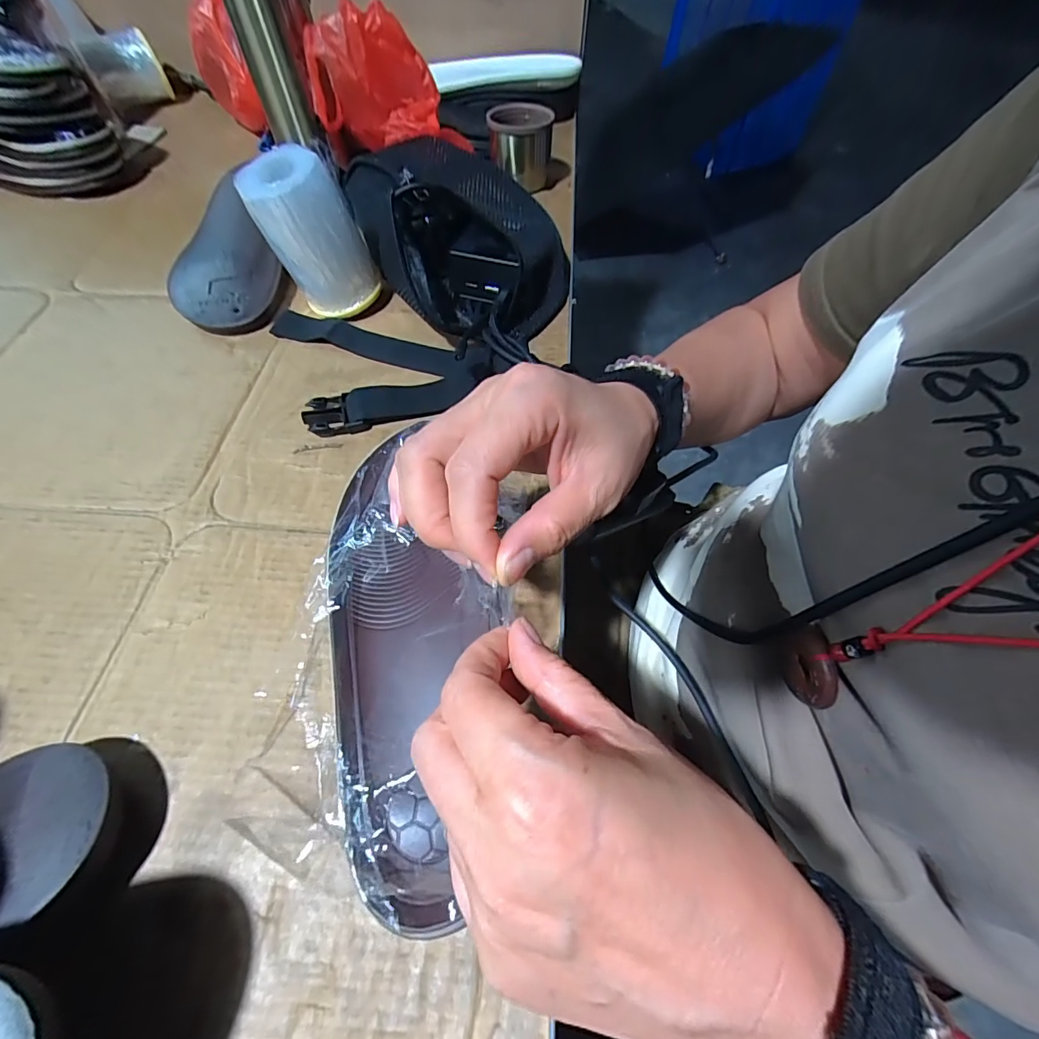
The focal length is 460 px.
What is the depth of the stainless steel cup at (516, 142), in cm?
52.0
